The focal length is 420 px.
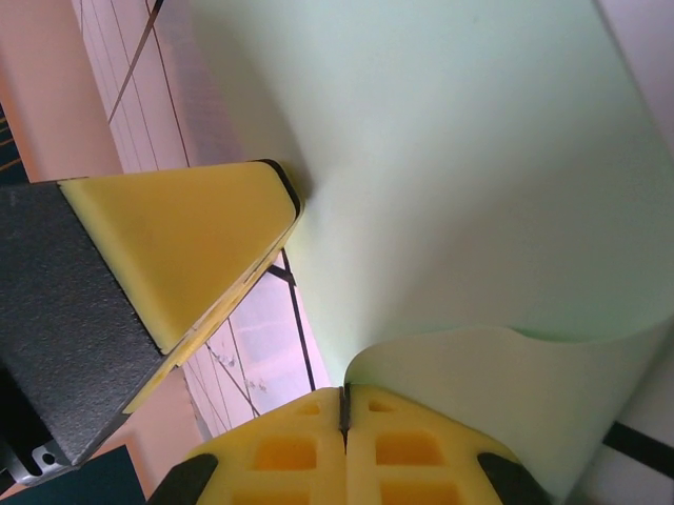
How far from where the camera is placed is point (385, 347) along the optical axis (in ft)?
0.280

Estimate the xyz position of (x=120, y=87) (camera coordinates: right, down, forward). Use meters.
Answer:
(-0.175, -0.137, 0.335)

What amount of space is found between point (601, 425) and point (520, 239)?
0.080 feet

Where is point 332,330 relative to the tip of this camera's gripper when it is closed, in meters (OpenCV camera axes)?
(-0.003, -0.015, 0.017)

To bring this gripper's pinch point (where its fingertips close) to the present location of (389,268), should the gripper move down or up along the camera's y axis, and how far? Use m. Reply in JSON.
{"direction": "up", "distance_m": 0.032}

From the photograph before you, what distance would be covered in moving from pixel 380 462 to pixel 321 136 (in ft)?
0.209

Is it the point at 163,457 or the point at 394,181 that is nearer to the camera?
the point at 394,181

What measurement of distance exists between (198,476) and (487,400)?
0.147 ft

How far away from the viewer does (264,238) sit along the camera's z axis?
0.087 m

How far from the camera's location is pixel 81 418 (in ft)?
0.263

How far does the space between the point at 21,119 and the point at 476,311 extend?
2.094ft

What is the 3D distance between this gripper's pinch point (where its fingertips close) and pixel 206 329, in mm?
40

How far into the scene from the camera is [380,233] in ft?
0.255

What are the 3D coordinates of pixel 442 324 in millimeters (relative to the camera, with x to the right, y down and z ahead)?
(18, 11, 70)

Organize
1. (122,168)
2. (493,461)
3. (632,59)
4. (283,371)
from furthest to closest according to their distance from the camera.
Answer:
(122,168), (283,371), (493,461), (632,59)

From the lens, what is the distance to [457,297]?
6.5 centimetres

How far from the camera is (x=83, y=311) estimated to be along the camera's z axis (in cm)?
7.4

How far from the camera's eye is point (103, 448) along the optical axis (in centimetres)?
63.4

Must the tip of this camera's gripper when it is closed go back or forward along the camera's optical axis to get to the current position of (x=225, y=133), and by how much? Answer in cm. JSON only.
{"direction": "forward", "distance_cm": 4.5}

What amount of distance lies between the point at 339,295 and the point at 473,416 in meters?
0.042

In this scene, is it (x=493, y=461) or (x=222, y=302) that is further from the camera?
(x=222, y=302)

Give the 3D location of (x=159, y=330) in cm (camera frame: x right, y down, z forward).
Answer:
(-3.2, 1.3, 7.4)

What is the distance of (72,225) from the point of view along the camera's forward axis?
71 mm

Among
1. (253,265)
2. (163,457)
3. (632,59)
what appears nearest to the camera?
(632,59)

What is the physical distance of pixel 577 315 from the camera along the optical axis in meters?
0.048

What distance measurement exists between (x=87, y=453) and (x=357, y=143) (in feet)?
0.269

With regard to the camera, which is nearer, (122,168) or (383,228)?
(383,228)
